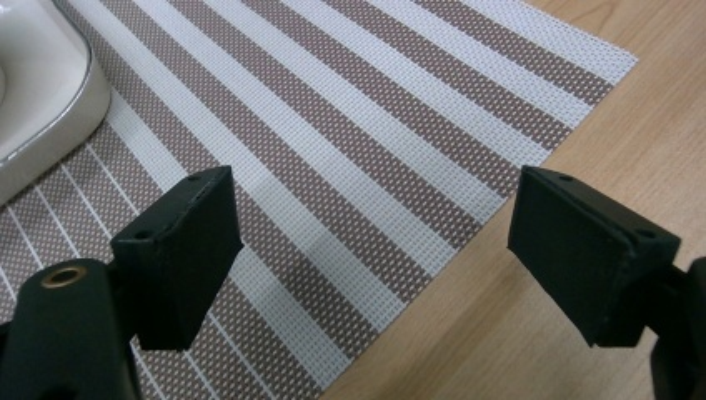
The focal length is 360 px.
- Which of point <293, 177> or point <327, 34> is the shorter distance from the camera?
A) point <293, 177> B) point <327, 34>
- A)
- Compare the depth of point <463, 277> and the square plate near <50, 92>. Which is farther?
A) point <463, 277> B) the square plate near <50, 92>
- B)
- how much farther is point <408, 107> compared to point <453, 247>
A) 4.1 centimetres B) 1.0 centimetres C) 2.1 centimetres
- C)
- How far does point <402, 255> lie from the point of view of this shot?
A) 23.5 centimetres B) 11.2 centimetres
- B)
